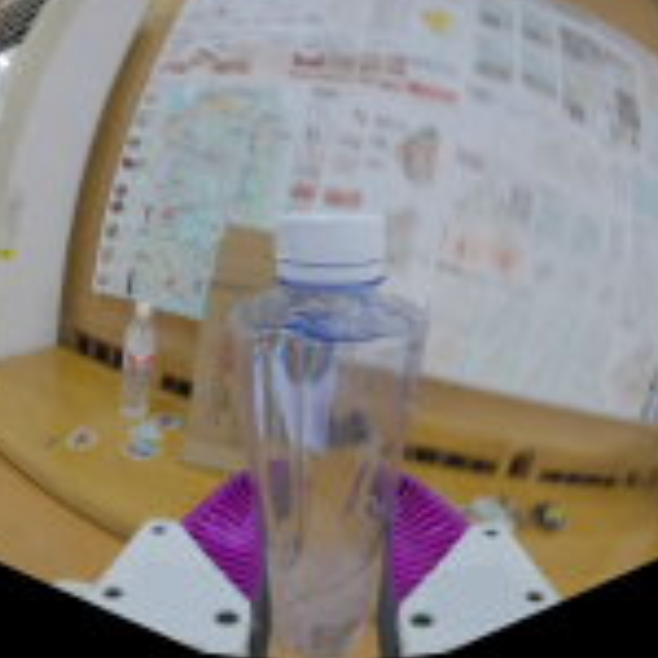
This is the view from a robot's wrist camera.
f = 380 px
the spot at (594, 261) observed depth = 75.1 cm
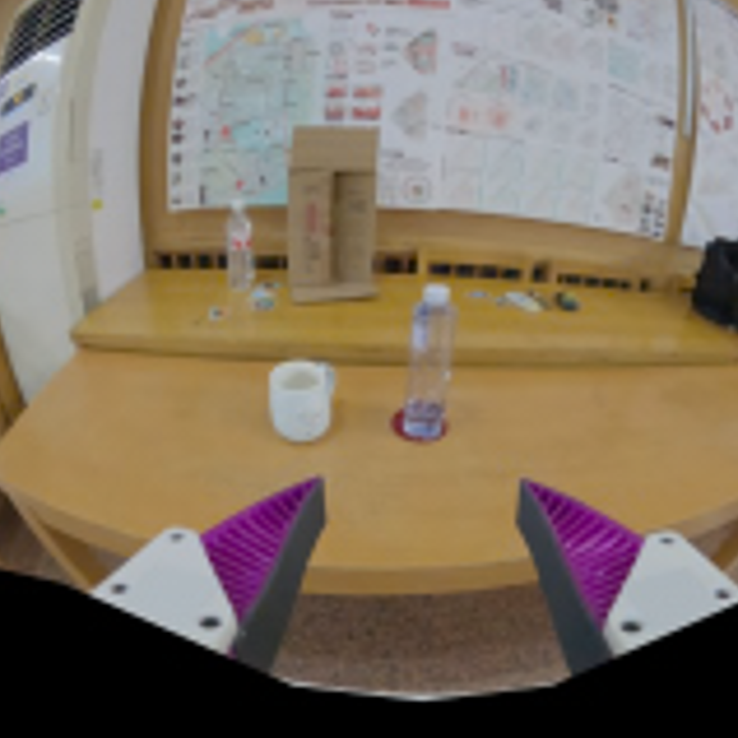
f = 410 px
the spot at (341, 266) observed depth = 104.4 cm
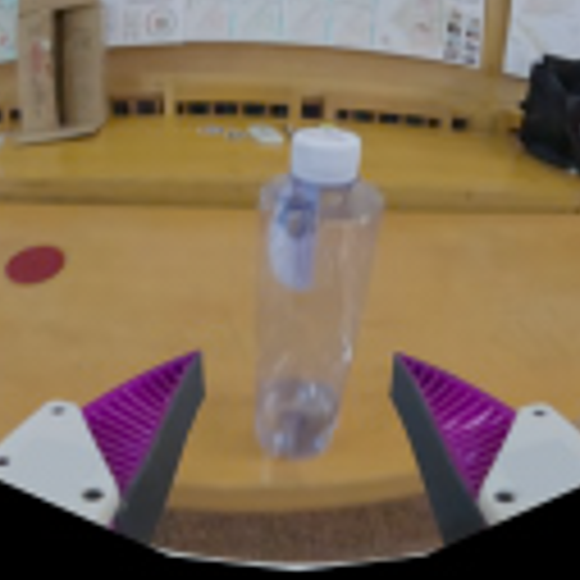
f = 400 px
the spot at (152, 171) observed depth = 60.8 cm
